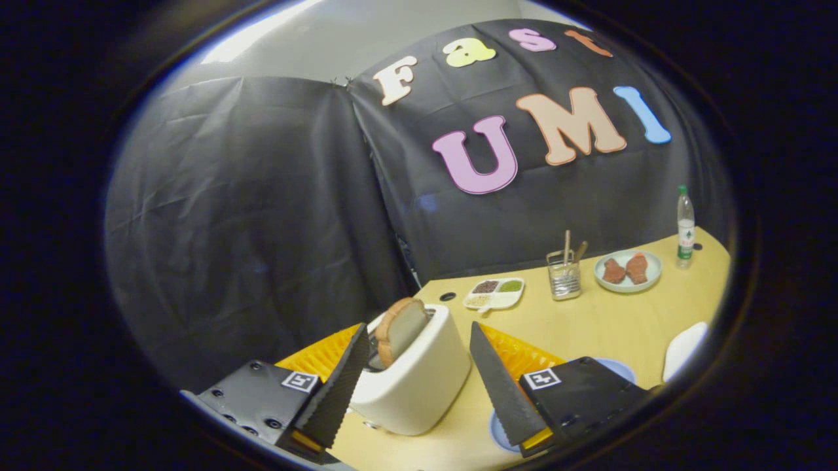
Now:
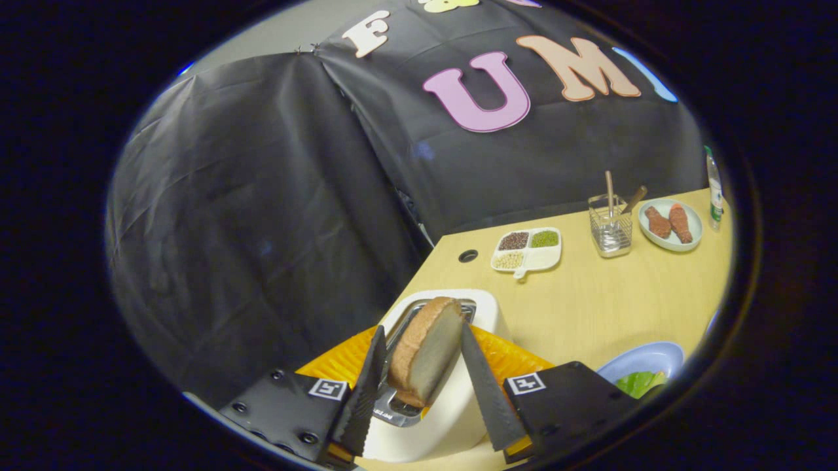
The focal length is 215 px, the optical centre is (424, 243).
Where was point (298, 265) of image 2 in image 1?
[306, 283]
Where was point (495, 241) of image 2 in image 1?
[471, 286]
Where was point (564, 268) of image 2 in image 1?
[521, 308]
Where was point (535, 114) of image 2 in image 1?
[521, 178]
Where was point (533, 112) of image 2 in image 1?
[519, 177]
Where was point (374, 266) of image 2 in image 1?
[367, 296]
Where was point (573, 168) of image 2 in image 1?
[549, 227]
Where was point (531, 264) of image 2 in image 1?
[494, 304]
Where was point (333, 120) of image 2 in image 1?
[354, 165]
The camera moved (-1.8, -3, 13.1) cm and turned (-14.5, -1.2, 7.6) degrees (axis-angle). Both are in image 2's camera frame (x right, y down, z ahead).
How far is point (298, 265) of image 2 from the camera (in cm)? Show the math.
In image 1: (306, 283)
Lens distortion: too large to triangulate
Depth by eye ≈ 49.7 cm
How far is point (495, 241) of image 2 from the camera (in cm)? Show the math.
In image 1: (471, 286)
Lens distortion: small
Without the rotation = (471, 286) rotated by (14.5, 1.2, -7.6) degrees = (477, 224)
Shift in x = 477 - 495 = -18 px
Pixels from centre = 477 - 424 = 53 px
Depth = (focal length × move right - pixels from centre × move ahead) / shift = (215 × (-1.8) - 53 × 13.1) / (-18) = (-387 - 694.3) / (-18) = -1081.3 / (-18) = 60.1 cm
